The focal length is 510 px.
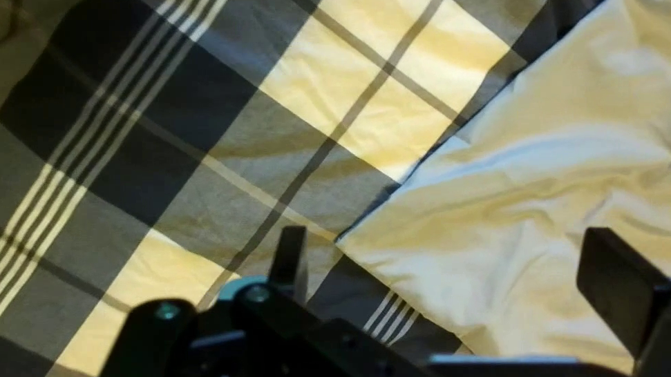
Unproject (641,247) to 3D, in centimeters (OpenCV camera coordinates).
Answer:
(30.8, 5.9, 50.4)

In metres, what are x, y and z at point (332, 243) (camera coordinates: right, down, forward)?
(-0.003, 0.052, 0.476)

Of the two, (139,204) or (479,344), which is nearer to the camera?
(139,204)

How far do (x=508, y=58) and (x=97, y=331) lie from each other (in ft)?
1.462

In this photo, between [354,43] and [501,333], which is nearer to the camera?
[354,43]

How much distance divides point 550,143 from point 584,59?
7.9 cm

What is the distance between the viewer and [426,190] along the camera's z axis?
45.9cm

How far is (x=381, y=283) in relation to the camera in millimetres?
492

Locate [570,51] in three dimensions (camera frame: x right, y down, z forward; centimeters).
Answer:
(20.8, -12.2, 44.7)

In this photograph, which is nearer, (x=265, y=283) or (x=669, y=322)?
(x=669, y=322)

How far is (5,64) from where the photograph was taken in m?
0.437

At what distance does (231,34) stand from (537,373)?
380 millimetres

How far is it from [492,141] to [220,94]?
24.3cm

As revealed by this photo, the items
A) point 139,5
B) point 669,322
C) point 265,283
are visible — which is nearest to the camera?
point 669,322

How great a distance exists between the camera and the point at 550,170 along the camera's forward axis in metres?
0.466

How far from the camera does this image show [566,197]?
1.579ft

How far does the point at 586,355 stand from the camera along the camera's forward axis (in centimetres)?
53.1

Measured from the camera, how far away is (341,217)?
1.544ft

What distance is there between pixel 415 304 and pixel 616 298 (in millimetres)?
364

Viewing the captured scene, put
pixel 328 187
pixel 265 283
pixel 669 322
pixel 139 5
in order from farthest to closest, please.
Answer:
pixel 328 187
pixel 139 5
pixel 265 283
pixel 669 322

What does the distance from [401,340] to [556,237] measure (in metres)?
0.183

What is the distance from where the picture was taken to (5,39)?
45.1cm

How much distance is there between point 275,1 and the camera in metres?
0.411
